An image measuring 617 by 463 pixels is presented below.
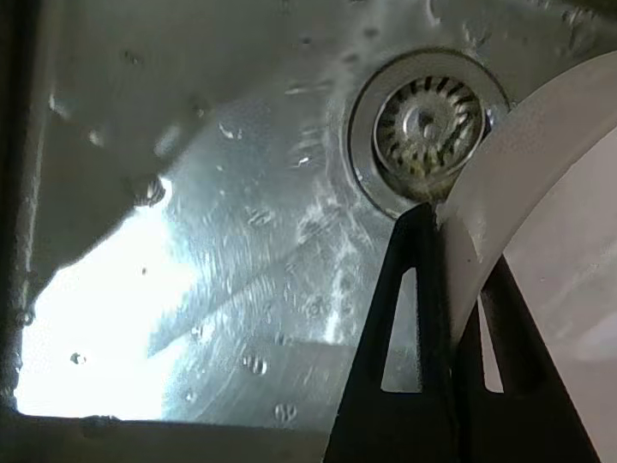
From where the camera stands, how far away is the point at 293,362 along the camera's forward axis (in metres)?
0.38

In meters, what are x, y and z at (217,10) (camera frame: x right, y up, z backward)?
(-0.050, 0.126, -0.331)

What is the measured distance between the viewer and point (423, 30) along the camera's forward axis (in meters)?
0.35

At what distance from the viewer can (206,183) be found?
352mm

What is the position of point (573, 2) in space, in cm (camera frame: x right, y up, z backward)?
(17.5, 15.2, -35.3)

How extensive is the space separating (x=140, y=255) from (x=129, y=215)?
0.03m

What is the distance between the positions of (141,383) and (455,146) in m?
0.26

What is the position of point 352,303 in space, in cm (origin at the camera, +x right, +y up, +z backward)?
(3.1, -4.9, -37.9)

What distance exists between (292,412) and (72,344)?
148 millimetres

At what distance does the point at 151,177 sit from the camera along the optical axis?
1.140 feet

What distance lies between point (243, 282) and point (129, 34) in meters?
0.16

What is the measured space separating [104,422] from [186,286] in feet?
0.35

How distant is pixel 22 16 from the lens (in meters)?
0.31

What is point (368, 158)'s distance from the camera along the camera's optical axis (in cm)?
36.1

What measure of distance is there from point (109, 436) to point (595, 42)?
42.0 centimetres

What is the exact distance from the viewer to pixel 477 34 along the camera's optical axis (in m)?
0.35

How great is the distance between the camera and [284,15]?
1.101 ft

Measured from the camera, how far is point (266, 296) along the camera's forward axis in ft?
1.22
